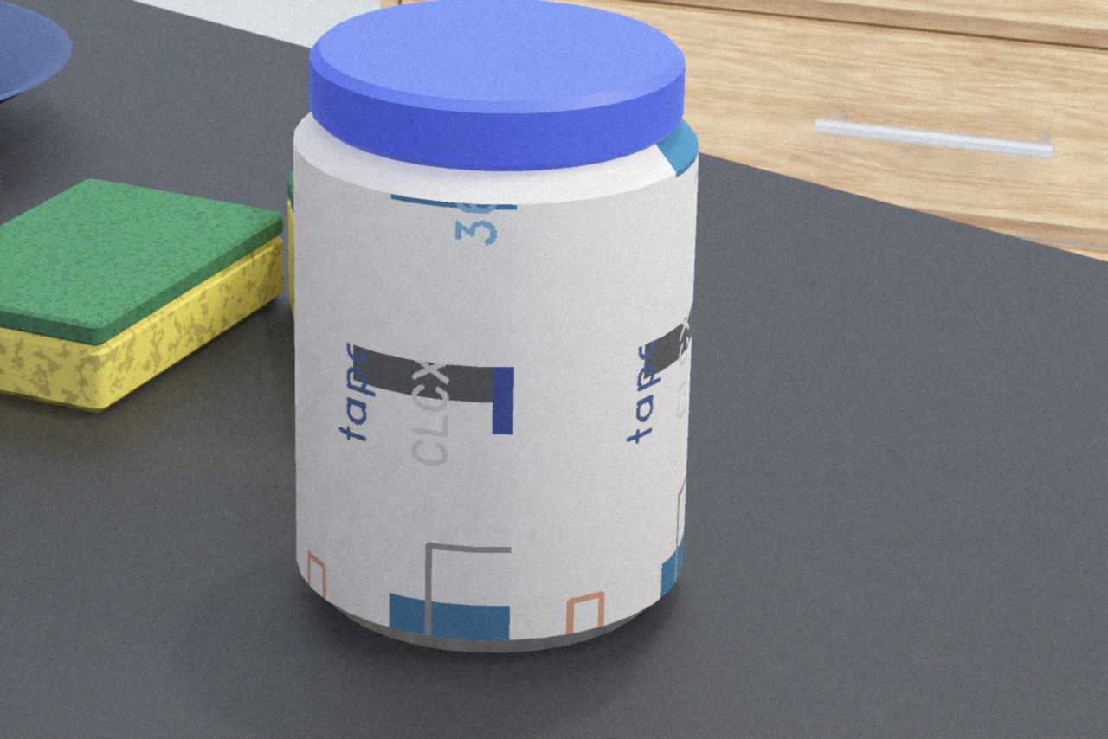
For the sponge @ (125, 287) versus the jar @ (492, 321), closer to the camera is the jar.
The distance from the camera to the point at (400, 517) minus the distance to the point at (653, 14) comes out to -1658 mm.
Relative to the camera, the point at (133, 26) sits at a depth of 1164 mm.
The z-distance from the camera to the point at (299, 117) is 1075 mm.
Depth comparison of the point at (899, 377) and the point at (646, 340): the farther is the point at (899, 377).
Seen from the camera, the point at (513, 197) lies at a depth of 690 mm.
